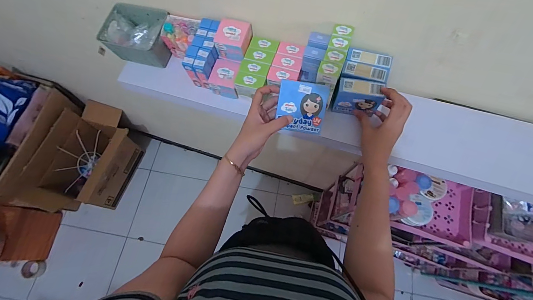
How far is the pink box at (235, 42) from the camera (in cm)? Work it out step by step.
Edges: (232, 19), (232, 60)
True size ≈ 8.7 cm
Size in the image = 60 − 19 = 41 px
Focal length ≈ 260 px
Distance from the camera = focal length × true size ÷ size in the image = 260 × 8.7 ÷ 41 = 55.2 cm
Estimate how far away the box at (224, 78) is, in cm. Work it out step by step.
Edges: (223, 59), (223, 96)
True size ≈ 8.3 cm
Size in the image = 96 − 59 = 37 px
Distance from the camera = focal length × true size ÷ size in the image = 260 × 8.3 ÷ 37 = 58.3 cm
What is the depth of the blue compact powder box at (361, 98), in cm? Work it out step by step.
Edges: (333, 97), (385, 97)
True size ≈ 10.2 cm
Size in the image = 385 − 333 = 52 px
Distance from the camera = focal length × true size ÷ size in the image = 260 × 10.2 ÷ 52 = 51.0 cm
